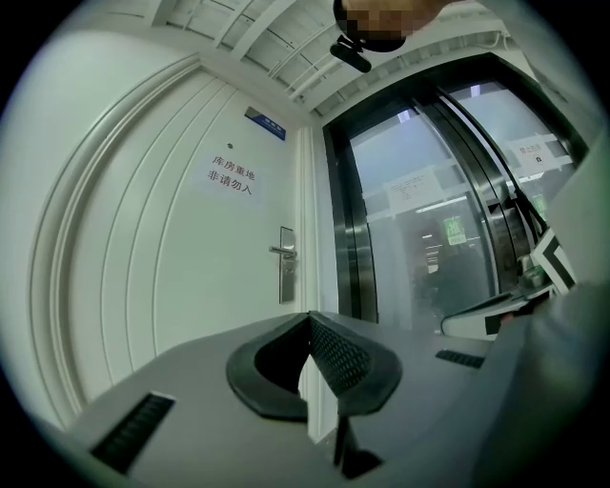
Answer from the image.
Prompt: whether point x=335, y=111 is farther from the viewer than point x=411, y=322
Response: yes

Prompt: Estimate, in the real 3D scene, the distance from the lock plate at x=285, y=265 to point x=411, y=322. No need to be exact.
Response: 72 cm

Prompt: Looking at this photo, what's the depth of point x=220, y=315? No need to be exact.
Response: 39 cm

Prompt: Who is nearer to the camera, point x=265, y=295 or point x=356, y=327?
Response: point x=356, y=327

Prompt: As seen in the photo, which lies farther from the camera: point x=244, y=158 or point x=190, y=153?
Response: point x=244, y=158

